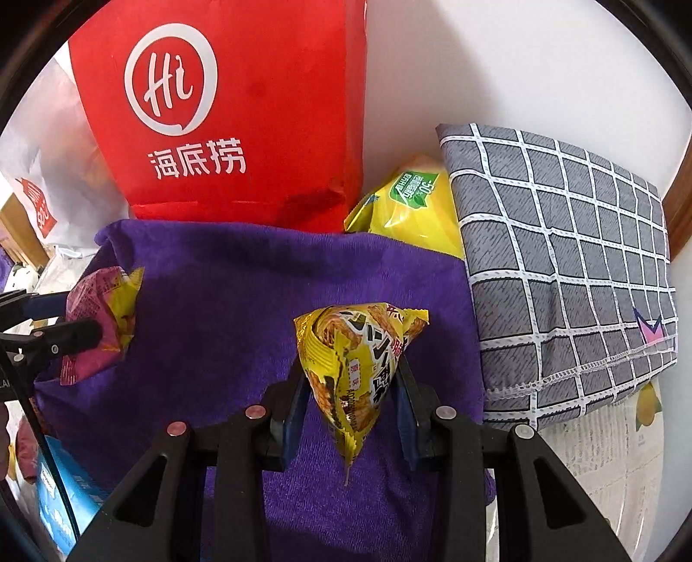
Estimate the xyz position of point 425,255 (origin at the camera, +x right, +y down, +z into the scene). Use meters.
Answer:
(0.047, -0.025, 0.166)

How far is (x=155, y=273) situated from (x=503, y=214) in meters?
0.288

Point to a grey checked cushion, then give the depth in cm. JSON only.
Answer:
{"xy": [562, 267], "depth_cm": 15.0}

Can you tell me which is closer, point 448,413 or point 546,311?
point 448,413

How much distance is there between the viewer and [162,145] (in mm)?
134

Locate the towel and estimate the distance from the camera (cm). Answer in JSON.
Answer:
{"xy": [216, 323], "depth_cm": 17.1}

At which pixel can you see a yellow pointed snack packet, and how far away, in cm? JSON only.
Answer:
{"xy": [354, 359], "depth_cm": 8.2}

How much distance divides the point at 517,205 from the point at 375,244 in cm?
11.2

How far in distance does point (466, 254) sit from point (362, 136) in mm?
143

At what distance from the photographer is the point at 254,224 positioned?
0.190m

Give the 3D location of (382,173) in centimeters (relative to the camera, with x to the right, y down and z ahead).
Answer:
(3.2, -12.5, 25.4)

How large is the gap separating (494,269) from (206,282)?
0.675 feet

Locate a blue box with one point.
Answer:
(56, 510)

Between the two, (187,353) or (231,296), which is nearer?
(187,353)

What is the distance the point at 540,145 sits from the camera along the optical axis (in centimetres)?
16.2

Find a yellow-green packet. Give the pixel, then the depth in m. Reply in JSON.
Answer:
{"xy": [411, 207], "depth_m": 0.177}

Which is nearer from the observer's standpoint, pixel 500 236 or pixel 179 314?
pixel 500 236

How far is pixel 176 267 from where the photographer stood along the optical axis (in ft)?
0.642

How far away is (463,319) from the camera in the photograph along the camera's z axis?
5.63 inches

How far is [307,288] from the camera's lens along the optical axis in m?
0.184

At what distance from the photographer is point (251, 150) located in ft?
0.459

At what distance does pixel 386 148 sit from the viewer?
232 millimetres
